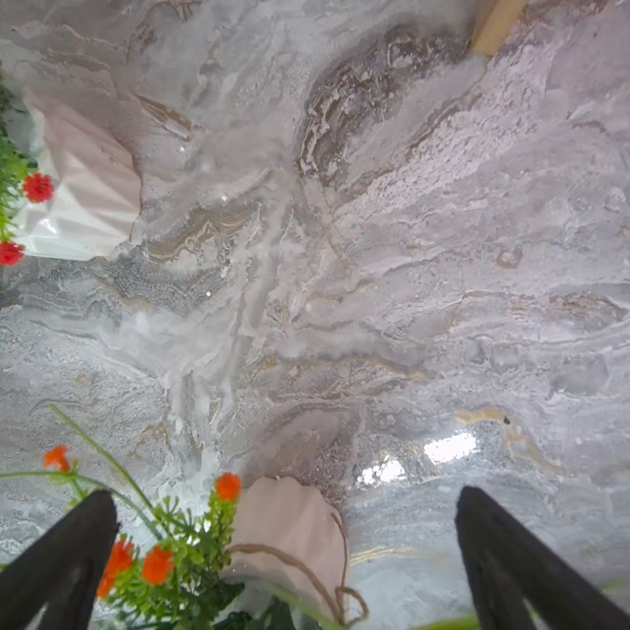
1. How far apart sideways are the gripper tips and the pot at pixel (289, 534), and in what direction, in metres? Tell me briefly.
0.003 m to the right, roughly.
2. How far is the pot at pixel (289, 534) in front of your fingers, counting only the gripper's forward direction, in metres? Tell me briefly.
Roughly 0.055 m.
